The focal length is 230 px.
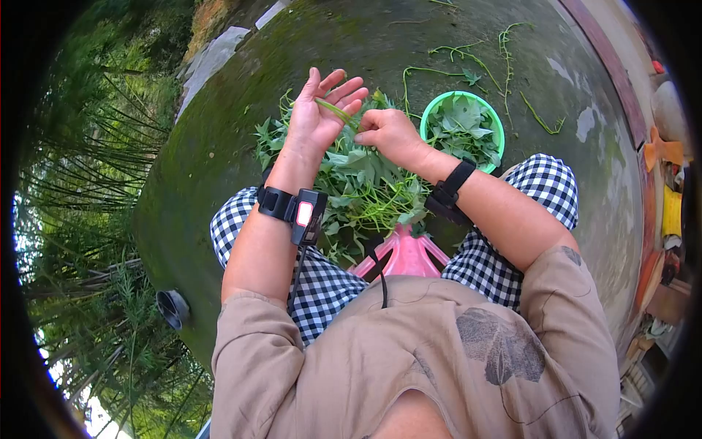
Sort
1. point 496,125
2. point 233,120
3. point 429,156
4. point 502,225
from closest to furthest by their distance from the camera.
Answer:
point 502,225 → point 429,156 → point 496,125 → point 233,120

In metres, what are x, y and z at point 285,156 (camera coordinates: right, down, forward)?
(-0.098, -0.086, 0.278)

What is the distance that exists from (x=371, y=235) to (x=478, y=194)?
571mm

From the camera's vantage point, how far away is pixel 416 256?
21.55 inches

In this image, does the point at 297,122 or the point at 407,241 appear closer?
the point at 297,122

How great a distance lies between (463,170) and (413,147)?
2.87 inches

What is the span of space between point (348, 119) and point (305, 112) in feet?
0.247

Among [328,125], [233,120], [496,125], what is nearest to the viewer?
[328,125]

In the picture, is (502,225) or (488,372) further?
(502,225)

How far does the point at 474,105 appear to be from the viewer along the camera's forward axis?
1.913 ft

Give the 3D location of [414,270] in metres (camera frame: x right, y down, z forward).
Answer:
(0.126, 0.111, 0.496)

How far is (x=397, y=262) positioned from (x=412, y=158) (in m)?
0.334

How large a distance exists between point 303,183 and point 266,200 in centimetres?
5.4

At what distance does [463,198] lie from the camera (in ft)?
0.882

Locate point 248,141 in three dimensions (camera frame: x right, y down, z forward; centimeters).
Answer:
(-45.3, -32.4, 79.7)

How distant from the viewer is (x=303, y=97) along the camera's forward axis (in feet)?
0.924

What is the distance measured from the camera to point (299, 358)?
0.655 ft

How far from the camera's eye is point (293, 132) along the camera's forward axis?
0.278 metres

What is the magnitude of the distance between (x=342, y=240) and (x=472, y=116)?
0.618 meters

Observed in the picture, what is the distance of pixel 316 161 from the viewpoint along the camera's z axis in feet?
0.973

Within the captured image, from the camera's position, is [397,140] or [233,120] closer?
[397,140]

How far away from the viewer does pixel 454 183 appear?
0.879 feet

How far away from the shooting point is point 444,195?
285mm
